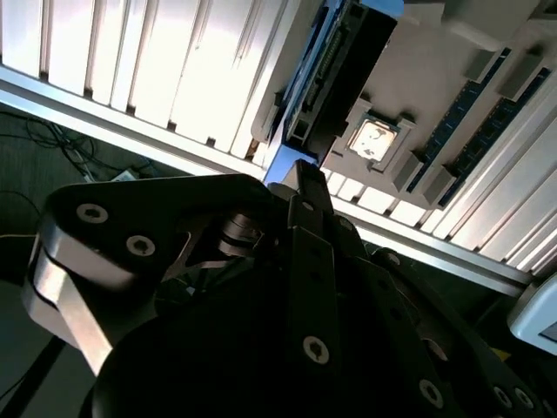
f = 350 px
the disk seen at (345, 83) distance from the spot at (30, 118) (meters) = 1.378
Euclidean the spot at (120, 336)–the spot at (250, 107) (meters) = 0.278
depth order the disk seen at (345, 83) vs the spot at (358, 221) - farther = spot at (358, 221)
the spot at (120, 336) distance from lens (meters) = 0.067
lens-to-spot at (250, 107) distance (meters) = 0.318
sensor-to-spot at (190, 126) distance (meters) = 0.329
